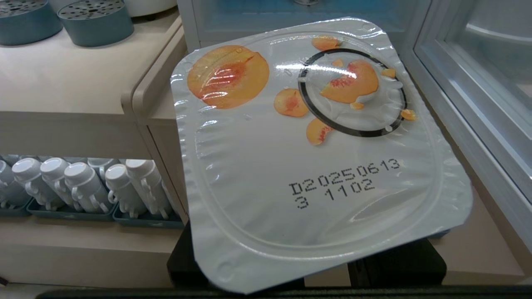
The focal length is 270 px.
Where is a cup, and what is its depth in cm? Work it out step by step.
Location: (26, 167)
Edges: (21, 159), (50, 210)
Size in the image = √((50 - 21)² + (210 - 159)²) = 59 px
Real size ≈ 16.9 cm
Distance from the camera = focal length × real size / size in the image = 270 × 16.9 / 59 = 77.3 cm
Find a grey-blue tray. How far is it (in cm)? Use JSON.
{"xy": [65, 213], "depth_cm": 79.4}
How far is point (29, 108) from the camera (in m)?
0.377
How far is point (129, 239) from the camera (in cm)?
77.8
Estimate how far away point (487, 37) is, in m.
0.340
